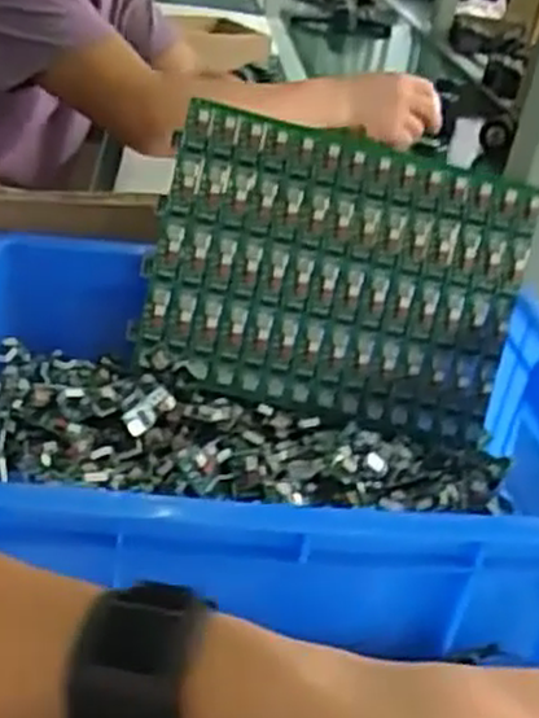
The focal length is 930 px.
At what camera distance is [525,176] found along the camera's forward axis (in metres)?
0.589

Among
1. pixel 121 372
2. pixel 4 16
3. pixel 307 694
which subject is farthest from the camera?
pixel 4 16

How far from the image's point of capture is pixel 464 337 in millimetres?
586

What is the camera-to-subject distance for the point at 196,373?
0.568 metres

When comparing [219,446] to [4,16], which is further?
[4,16]

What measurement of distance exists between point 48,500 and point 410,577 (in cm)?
15.2

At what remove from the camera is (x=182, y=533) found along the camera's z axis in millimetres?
363

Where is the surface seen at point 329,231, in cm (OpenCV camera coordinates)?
(3.6, -7.7, 57.4)

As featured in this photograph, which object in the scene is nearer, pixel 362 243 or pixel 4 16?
pixel 362 243

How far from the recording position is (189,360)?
0.567 m

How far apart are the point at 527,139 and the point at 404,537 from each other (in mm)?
308

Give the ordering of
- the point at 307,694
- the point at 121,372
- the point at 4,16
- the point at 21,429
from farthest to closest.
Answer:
the point at 4,16
the point at 121,372
the point at 21,429
the point at 307,694

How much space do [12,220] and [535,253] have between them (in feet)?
1.086

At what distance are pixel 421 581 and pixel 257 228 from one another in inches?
10.14

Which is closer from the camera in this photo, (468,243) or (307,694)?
(307,694)

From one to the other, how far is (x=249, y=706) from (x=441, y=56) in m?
2.634

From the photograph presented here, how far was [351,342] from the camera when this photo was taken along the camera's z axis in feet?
1.899

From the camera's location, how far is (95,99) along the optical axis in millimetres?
1102

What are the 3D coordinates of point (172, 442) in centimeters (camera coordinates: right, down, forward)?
(-5.5, 4.8, 52.9)

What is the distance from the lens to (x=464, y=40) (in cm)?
264.8

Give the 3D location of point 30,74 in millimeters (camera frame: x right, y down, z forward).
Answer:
(-276, -327, 1091)

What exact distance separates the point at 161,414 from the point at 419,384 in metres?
0.164

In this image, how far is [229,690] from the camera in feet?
0.815
